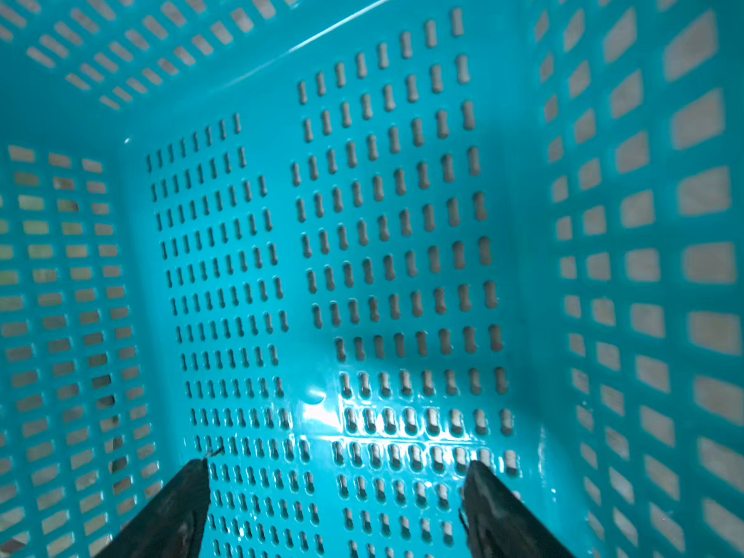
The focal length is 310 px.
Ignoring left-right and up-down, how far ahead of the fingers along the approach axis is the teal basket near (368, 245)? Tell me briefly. 6.6 centimeters in the pointing direction.
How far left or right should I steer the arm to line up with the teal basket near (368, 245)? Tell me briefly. Best guess: 0.9 centimeters to the right.
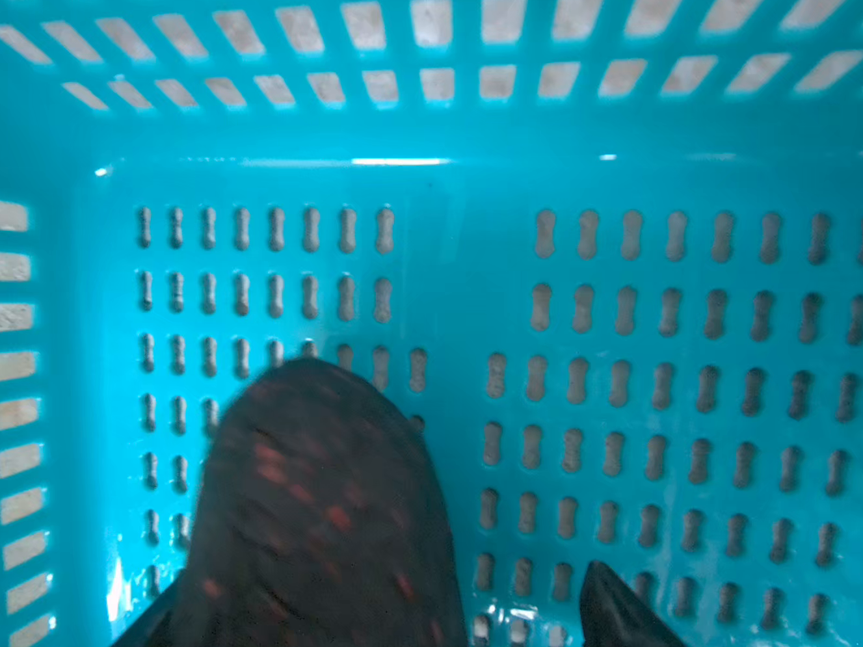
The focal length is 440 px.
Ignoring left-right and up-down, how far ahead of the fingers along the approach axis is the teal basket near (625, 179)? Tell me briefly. 4.5 centimeters in the pointing direction.
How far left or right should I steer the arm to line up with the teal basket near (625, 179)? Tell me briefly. Best guess: 5.0 centimeters to the right.
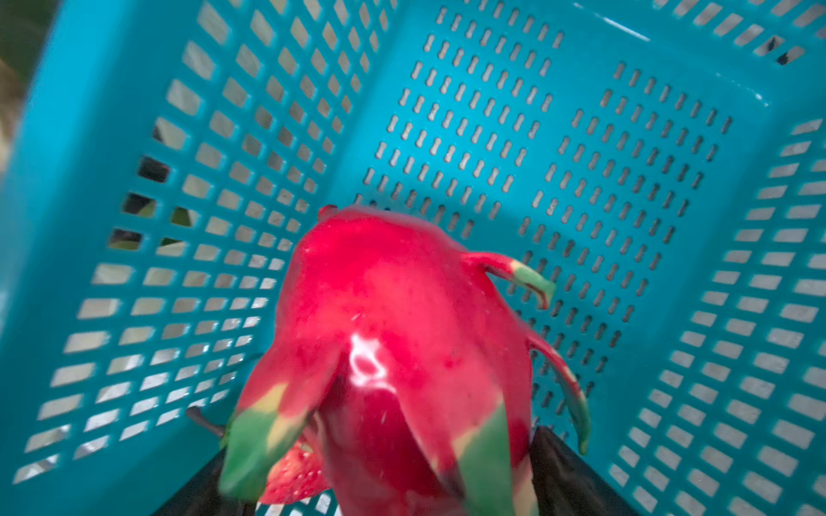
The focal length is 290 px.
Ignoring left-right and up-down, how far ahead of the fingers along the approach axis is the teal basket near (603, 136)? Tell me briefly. 11.3 centimeters in the pointing direction.
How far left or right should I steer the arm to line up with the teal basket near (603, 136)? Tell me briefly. Best guess: 11.0 centimeters to the right.
